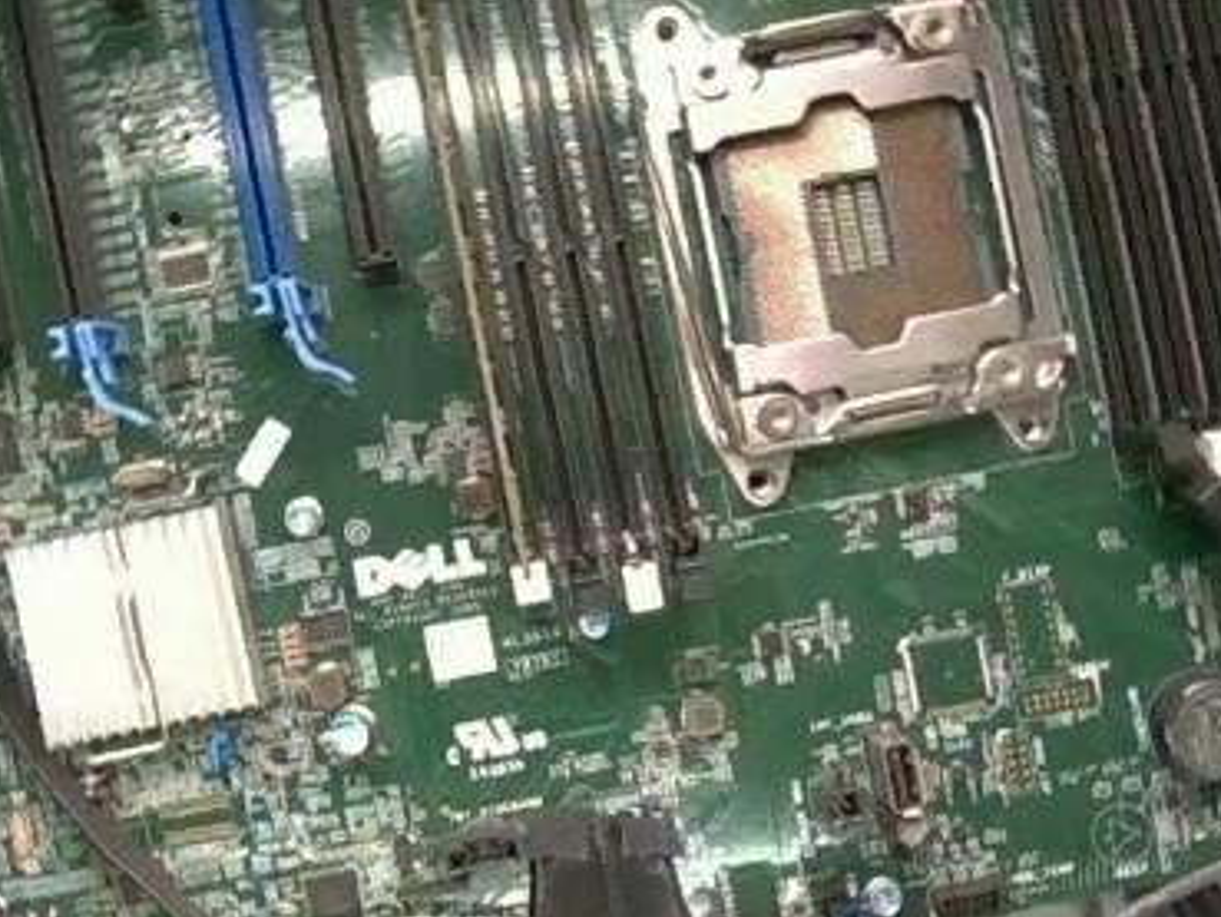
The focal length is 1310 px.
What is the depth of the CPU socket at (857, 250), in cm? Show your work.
Real size ~ 8.4 cm
Edge pixels: (810, 21), (895, 429)
Size in pixels = sqrt((895 - 810)**2 + (429 - 21)**2) = 417 px
Depth = focal length * real size / size in pixels = 1310 * 8.4 / 417 = 26.4 cm
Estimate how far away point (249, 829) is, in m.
0.267
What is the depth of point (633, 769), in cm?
26.6
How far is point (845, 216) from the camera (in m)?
0.263
